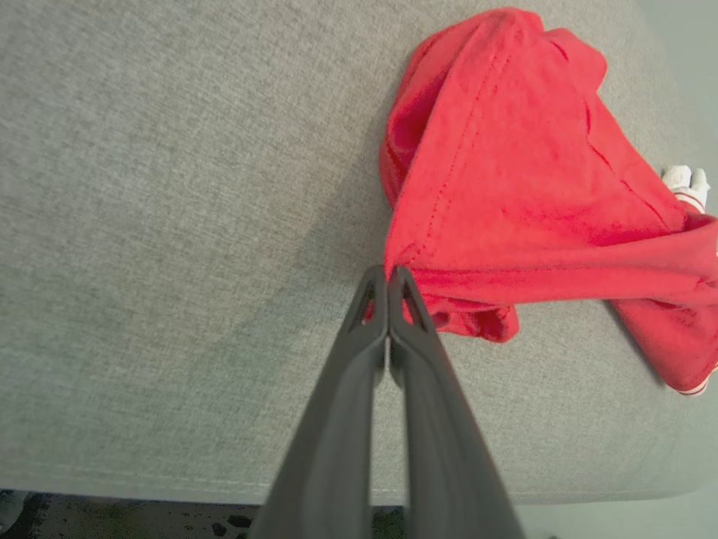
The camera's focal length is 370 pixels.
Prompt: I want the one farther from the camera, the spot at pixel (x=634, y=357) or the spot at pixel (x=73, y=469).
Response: the spot at pixel (x=634, y=357)

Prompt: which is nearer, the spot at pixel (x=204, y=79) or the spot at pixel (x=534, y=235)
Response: the spot at pixel (x=204, y=79)

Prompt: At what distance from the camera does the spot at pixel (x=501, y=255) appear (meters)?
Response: around 0.146 m

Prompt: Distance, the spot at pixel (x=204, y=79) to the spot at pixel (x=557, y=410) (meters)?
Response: around 0.255 m

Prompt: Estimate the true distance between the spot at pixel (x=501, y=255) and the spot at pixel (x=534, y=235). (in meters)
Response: around 0.027 m

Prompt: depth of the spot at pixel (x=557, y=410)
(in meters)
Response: around 0.225 m

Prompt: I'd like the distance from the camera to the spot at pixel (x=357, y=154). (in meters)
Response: around 0.147 m

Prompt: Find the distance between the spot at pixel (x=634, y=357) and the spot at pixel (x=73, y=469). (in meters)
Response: around 0.332 m

